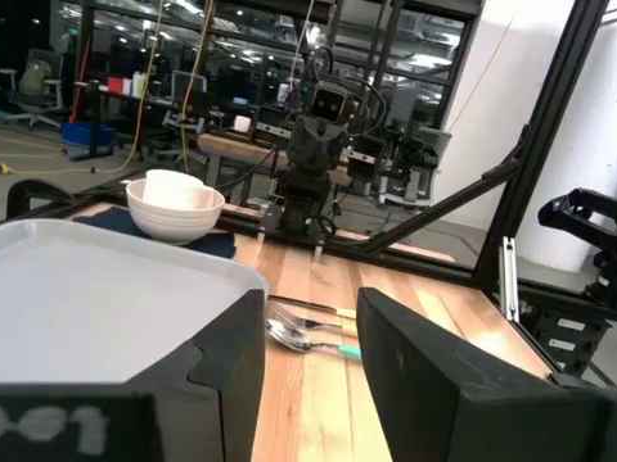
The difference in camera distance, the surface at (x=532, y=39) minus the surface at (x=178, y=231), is 3686 mm.
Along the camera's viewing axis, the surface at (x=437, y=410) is 67 mm out.
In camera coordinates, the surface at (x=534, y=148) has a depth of 709 mm.
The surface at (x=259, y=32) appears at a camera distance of 4156 mm.
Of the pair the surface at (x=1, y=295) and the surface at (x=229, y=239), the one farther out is the surface at (x=229, y=239).
